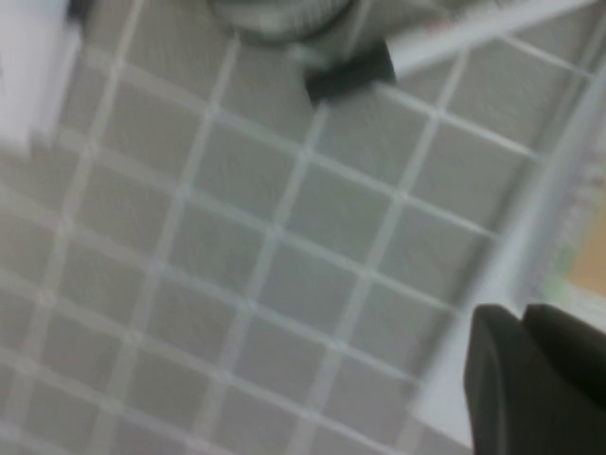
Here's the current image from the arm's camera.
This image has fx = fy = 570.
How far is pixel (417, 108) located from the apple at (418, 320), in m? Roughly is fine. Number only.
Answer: can't see any apple
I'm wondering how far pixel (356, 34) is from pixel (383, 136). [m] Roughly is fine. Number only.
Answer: 0.05
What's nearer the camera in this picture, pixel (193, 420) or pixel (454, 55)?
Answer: pixel (454, 55)
